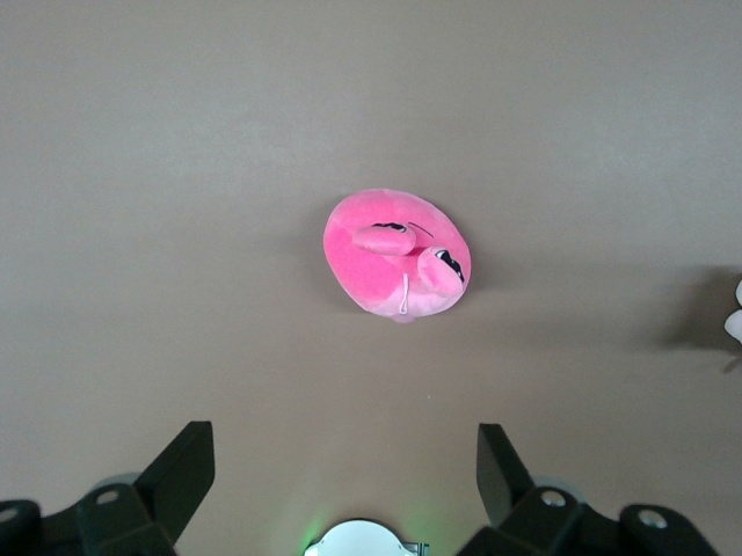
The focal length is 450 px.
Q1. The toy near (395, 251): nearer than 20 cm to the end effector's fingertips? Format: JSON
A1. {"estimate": false}

